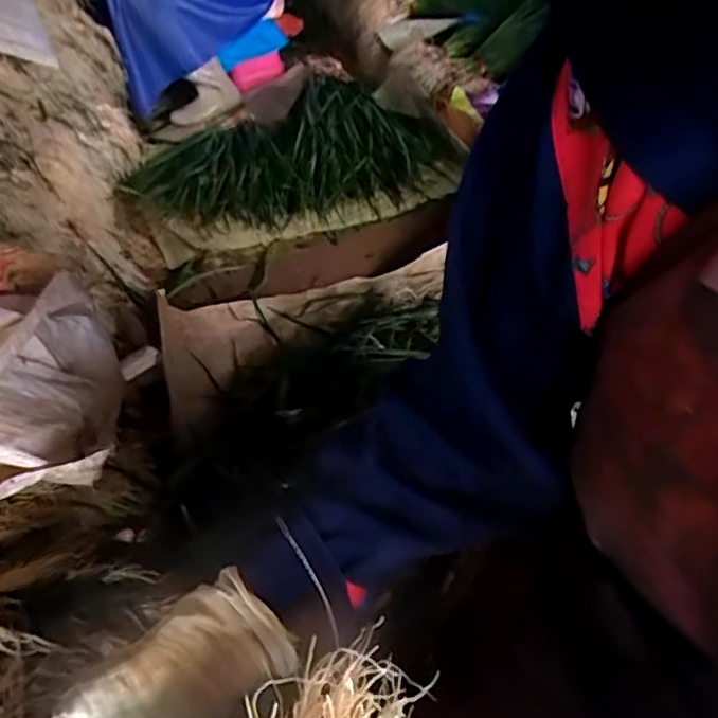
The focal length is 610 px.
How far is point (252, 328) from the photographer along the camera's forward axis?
122.3 centimetres

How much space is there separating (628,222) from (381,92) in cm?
187.9

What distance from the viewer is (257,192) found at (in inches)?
61.99

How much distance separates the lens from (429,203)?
1498 millimetres

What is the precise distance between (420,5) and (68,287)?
184.7 cm

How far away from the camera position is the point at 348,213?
1500 millimetres

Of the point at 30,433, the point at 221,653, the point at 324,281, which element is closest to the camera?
the point at 221,653

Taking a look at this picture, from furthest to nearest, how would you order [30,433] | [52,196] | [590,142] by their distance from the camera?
[52,196], [30,433], [590,142]

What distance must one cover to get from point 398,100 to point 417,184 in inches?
18.56

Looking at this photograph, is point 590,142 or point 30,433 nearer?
point 590,142

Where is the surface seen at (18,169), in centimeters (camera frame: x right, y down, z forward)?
(-50.6, -28.1, 91.2)

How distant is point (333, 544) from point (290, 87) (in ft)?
7.011

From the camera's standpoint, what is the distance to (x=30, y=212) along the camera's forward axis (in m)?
0.941

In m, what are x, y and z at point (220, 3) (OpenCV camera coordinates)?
(-0.433, -1.112, 1.919)

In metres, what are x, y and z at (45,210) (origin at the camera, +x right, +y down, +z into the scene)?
(-0.508, -0.241, 0.992)

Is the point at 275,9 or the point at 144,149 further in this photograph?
the point at 275,9

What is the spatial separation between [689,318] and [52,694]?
1.613ft

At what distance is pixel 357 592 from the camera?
369 mm

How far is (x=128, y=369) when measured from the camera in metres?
1.015

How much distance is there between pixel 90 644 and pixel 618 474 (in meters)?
0.440

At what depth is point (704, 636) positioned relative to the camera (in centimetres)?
29.0

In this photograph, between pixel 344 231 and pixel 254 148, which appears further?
pixel 254 148

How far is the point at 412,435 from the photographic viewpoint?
404 mm
